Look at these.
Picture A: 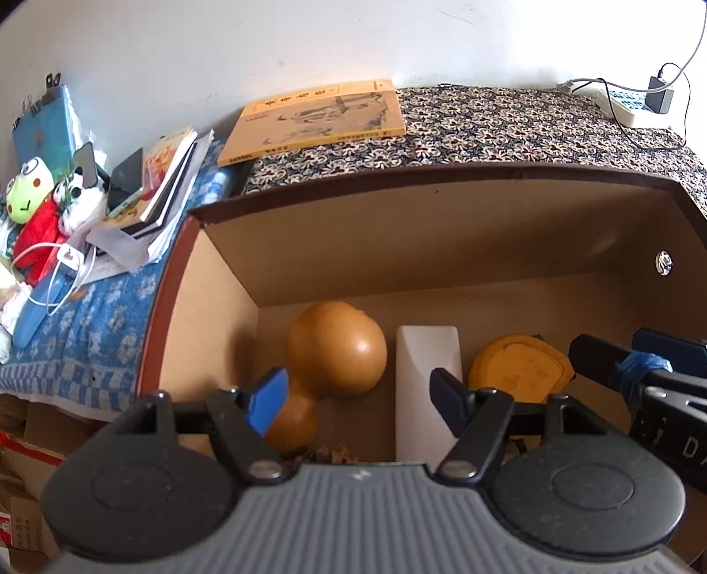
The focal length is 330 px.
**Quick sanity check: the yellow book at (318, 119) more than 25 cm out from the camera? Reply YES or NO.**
YES

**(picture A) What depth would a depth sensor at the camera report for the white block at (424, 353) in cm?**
approximately 19.5 cm

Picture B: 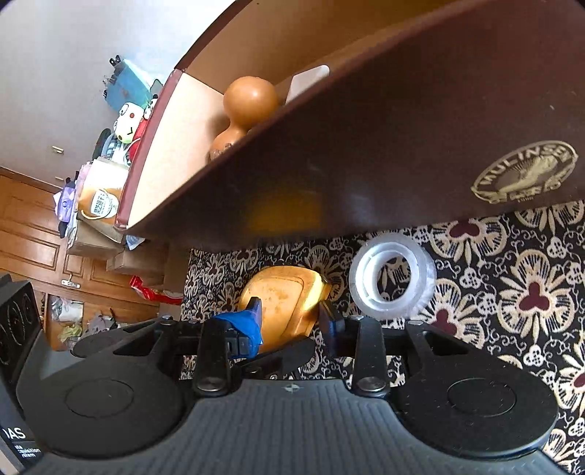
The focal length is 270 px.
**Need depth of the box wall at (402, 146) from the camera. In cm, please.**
approximately 6.7 cm

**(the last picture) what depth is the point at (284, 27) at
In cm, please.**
approximately 19.1 cm

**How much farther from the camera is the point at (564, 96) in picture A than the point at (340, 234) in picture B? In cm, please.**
25.3 cm

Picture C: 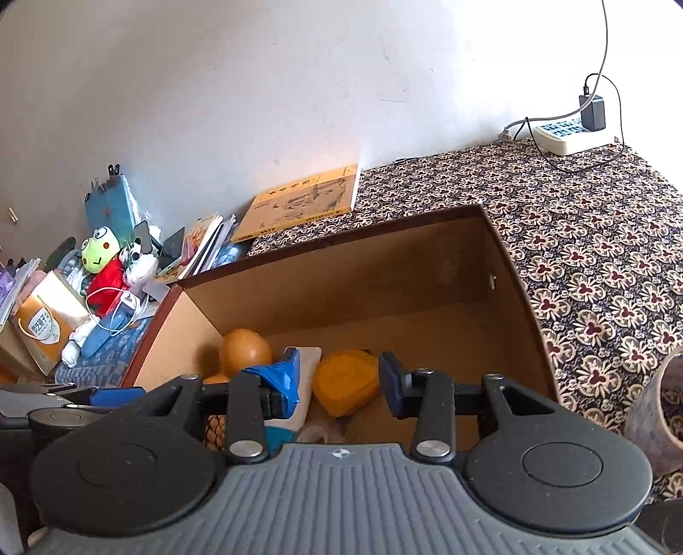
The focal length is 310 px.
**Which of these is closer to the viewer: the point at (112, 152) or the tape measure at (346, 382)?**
the tape measure at (346, 382)

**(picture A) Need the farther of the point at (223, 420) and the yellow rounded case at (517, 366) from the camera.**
the yellow rounded case at (517, 366)

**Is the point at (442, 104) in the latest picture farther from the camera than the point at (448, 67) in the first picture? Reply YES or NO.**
YES

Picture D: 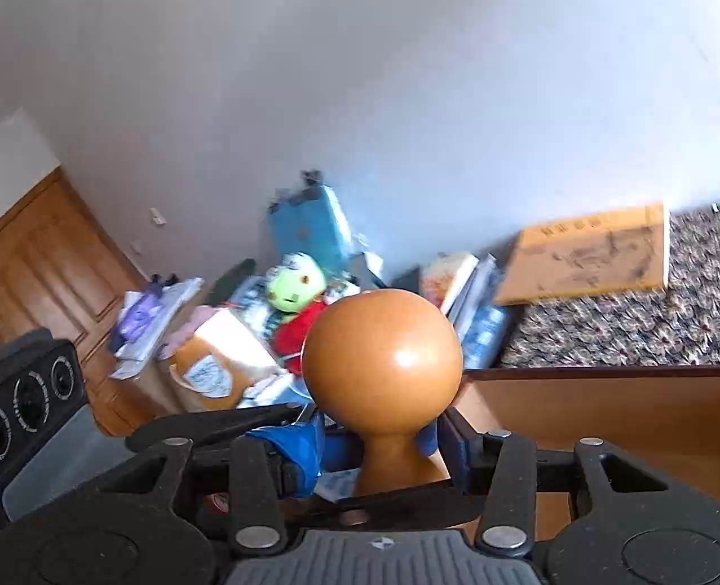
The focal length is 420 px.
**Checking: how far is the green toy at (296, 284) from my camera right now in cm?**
approximately 83.7 cm

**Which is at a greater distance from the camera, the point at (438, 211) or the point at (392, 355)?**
the point at (438, 211)

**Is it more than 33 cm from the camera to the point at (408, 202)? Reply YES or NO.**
YES

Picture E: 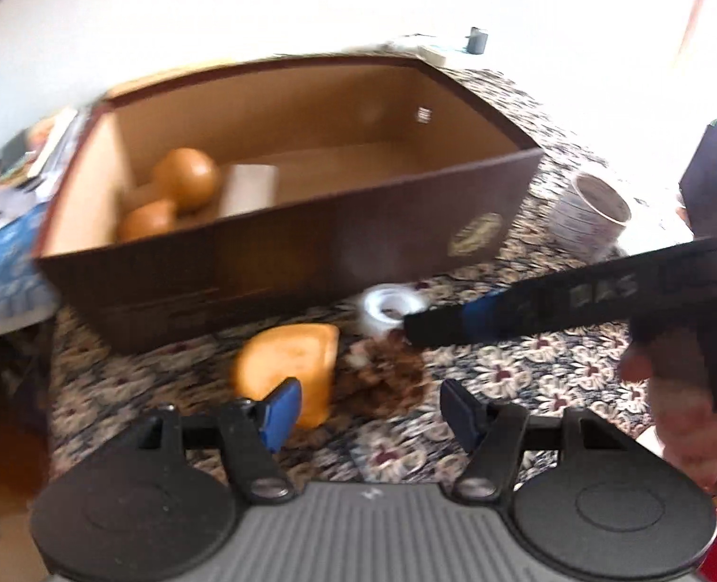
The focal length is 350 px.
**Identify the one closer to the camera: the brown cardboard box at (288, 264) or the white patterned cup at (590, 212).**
the brown cardboard box

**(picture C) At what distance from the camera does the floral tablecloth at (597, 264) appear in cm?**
approximately 26.1 cm

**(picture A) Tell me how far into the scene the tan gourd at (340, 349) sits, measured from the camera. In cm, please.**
approximately 17.1 cm

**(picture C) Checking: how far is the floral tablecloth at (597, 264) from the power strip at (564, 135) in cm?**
approximately 30.3 cm

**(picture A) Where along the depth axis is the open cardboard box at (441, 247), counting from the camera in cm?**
approximately 19.3 cm

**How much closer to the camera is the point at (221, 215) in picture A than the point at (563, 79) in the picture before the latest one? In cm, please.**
29.7 cm

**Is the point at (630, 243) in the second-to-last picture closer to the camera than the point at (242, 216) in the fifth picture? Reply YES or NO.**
NO

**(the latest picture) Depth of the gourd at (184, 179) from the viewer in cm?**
approximately 25.5 cm

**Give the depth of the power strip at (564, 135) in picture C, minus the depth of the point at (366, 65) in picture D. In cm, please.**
-20.9 cm

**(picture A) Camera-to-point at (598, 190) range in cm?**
approximately 15.2 cm

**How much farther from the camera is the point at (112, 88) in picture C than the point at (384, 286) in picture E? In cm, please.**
29.6 cm

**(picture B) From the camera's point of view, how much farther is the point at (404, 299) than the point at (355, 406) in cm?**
approximately 6.5 cm

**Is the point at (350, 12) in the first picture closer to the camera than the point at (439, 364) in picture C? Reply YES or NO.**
NO

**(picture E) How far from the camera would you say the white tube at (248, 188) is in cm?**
approximately 28.0 cm

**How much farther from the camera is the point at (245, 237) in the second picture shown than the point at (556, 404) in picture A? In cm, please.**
10.4 cm

